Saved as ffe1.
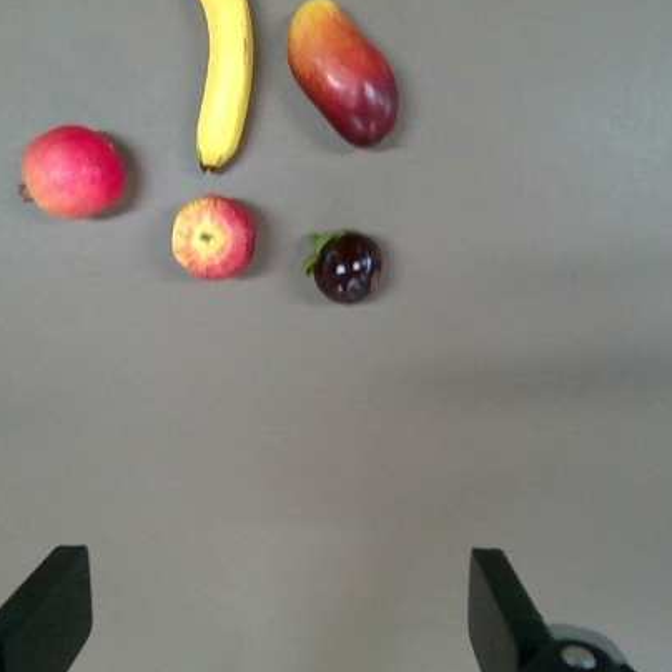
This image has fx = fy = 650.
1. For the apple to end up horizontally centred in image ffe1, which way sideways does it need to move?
right
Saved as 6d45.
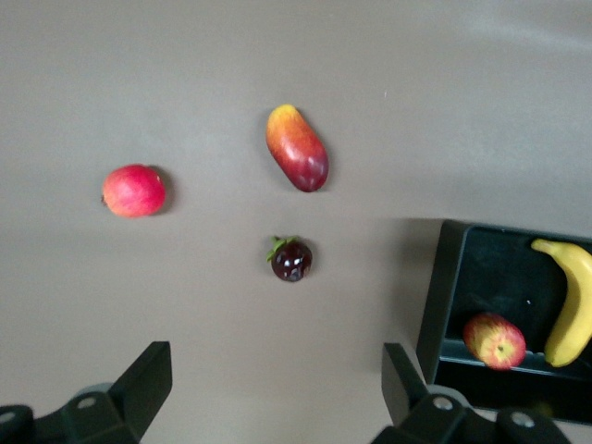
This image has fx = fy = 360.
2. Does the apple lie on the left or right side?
right
